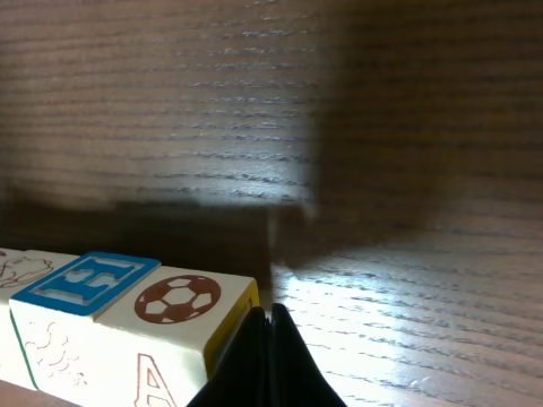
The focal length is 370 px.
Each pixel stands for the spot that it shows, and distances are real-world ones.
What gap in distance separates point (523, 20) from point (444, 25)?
0.015 m

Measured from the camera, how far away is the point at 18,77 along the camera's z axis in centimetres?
11.2

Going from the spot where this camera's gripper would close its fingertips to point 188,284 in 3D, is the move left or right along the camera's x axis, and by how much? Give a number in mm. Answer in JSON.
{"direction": "left", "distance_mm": 19}

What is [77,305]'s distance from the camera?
0.302ft

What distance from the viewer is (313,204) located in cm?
10.1

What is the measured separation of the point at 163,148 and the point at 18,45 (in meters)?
0.056

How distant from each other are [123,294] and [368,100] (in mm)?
81

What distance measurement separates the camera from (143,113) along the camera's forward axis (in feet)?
0.346

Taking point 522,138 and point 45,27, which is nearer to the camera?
point 522,138

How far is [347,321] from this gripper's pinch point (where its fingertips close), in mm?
30

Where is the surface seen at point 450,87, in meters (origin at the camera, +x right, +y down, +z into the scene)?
(0.040, -0.026, 0.084)

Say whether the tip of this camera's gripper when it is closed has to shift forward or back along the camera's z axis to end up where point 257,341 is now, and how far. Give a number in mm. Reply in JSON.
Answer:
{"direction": "back", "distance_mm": 20}

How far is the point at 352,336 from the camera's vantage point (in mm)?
111

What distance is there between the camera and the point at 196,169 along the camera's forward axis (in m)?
0.106

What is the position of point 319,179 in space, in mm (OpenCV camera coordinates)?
(13, -6, 98)

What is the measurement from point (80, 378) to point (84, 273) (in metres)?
0.029

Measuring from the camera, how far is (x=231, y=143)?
0.333ft

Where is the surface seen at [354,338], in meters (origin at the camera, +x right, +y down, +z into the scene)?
(0.025, 0.041, 0.111)

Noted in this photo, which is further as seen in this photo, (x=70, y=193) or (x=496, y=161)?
(x=70, y=193)

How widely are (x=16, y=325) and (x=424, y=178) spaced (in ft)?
0.376

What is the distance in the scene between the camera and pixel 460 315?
101mm

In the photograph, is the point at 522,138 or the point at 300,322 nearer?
the point at 522,138

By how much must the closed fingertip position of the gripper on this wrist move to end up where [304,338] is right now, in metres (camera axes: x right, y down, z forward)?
(0.014, 0.008, 0.021)

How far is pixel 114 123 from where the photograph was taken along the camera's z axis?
0.357 ft

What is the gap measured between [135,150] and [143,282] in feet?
0.129
